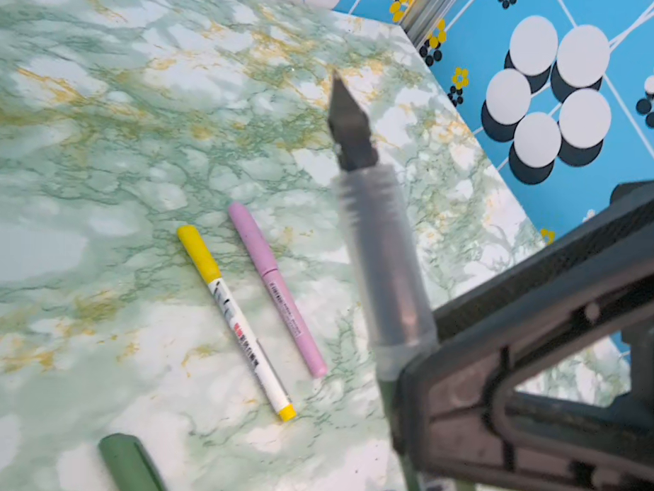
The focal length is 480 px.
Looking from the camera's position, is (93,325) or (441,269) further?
(441,269)

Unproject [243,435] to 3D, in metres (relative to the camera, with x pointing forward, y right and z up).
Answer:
(0.319, -0.045, -0.107)

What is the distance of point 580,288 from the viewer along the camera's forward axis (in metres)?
0.066

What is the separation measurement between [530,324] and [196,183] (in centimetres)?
36.4

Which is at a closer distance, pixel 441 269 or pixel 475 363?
pixel 475 363

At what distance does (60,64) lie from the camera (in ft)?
1.332

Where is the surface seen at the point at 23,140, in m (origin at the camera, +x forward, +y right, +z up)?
(0.364, -0.174, 0.060)

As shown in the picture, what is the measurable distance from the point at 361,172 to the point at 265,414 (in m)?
0.283

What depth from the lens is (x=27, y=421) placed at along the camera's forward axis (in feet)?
0.935

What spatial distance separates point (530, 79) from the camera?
2.162 ft

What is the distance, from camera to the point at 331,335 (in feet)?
1.266

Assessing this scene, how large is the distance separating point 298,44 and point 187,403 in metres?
0.391

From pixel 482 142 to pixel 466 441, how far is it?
2.378ft

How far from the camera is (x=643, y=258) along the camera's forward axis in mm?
63

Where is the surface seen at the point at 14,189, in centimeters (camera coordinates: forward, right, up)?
(34.4, -16.8, 3.0)

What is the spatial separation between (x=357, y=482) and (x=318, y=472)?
2.9 centimetres

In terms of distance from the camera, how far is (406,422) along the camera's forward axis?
6.9 centimetres

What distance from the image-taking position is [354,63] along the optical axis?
1.998 ft

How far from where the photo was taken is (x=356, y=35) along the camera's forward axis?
0.649 m

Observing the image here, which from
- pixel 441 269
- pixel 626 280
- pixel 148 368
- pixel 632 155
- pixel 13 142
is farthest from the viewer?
pixel 632 155

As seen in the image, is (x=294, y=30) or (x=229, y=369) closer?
(x=229, y=369)

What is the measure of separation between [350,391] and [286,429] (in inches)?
2.22

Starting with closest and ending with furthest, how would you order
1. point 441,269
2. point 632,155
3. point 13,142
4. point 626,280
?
point 626,280, point 13,142, point 441,269, point 632,155
